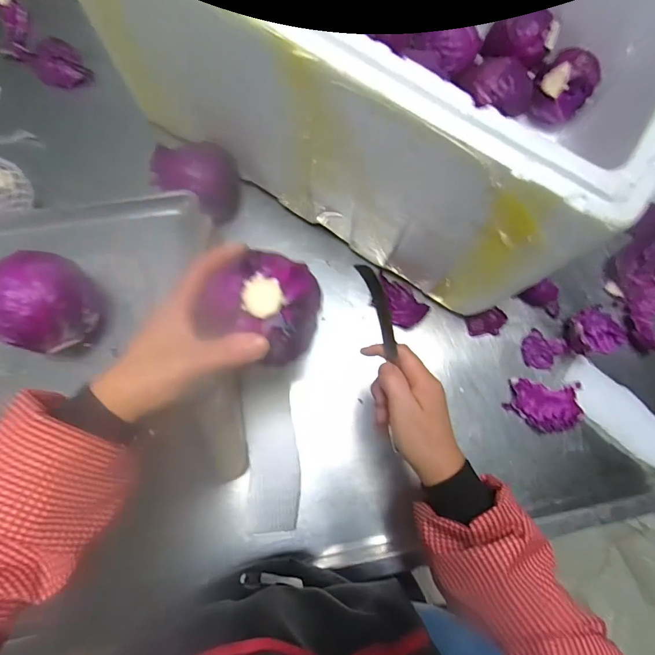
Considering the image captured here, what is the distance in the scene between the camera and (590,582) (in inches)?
39.96

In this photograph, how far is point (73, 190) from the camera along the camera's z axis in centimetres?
64.6

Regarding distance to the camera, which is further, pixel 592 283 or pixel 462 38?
pixel 592 283

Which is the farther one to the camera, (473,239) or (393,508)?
(393,508)

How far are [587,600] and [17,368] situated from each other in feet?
4.383

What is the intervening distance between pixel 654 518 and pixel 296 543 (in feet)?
3.319

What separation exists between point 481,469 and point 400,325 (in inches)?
8.45

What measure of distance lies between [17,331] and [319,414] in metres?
0.335

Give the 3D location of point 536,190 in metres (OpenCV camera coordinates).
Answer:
(0.144, -0.094, 0.268)

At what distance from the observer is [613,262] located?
54.8 centimetres

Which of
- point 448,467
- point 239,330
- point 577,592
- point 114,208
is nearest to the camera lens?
point 239,330

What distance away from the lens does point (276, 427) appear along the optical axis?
19.93 inches

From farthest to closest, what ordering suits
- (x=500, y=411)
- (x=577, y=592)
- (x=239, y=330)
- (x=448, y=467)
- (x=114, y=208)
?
(x=577, y=592)
(x=500, y=411)
(x=114, y=208)
(x=448, y=467)
(x=239, y=330)

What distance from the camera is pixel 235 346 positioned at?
0.273m

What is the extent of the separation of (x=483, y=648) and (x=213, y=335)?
25.5 centimetres

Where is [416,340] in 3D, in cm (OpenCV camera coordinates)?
(12.2, 1.8, 53.6)

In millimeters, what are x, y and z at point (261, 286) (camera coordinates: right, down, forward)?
(-47, -30, 279)

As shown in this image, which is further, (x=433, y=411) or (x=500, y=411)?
(x=500, y=411)

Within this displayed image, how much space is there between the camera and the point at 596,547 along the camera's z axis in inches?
39.92

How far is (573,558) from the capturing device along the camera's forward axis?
103.9 centimetres

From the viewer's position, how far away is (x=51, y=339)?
367 millimetres

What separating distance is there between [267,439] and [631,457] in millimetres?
464

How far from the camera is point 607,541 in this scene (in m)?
1.002
